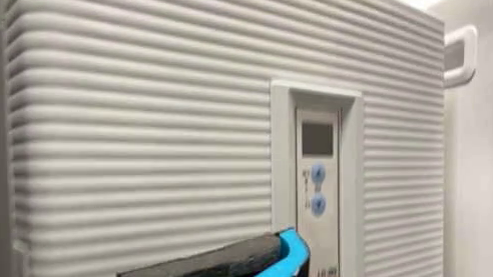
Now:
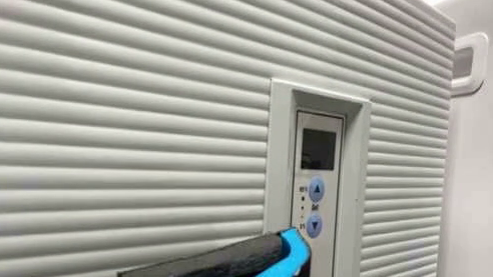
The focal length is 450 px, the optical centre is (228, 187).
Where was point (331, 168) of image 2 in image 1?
[330, 154]
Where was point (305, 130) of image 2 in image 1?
[303, 123]
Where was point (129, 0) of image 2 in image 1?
[150, 28]
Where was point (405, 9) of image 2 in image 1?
[391, 12]
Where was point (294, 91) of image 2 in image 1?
[291, 91]
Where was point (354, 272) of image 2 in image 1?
[358, 246]
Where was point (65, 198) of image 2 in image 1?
[110, 184]
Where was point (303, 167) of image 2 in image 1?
[304, 155]
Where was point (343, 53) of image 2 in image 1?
[334, 55]
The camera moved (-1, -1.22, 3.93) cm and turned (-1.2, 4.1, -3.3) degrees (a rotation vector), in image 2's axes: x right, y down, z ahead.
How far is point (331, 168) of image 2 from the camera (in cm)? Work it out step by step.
In image 1: (330, 154)
Lens distortion: small
With the camera's turn undone = (330, 154) rotated by (1.2, -4.1, 3.3) degrees = (299, 150)
Shift in x = 299 - 331 = -32 px
Pixels from centre = 299 - 228 = 71 px
Depth = (focal length * move right - pixels from centre * move ahead) / shift = (450 * (-1) - 71 * 3.93) / (-32) = (-450 - 279.03) / (-32) = -729.03 / (-32) = 22.8 cm
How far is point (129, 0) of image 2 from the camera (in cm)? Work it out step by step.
In image 1: (150, 28)
Lens distortion: small
With the camera's turn undone = (150, 28) rotated by (1.2, -4.1, 3.3) degrees = (125, 10)
Shift in y = 10 - 0 = 10 px
Pixels from centre = 10 - 187 = -177 px
Depth = (focal length * move down - pixels from centre * move ahead) / shift = (450 * (-1.22) - (-177) * 3.93) / 10 = (-549 - (-695.61)) / 10 = 146.61 / 10 = 14.7 cm
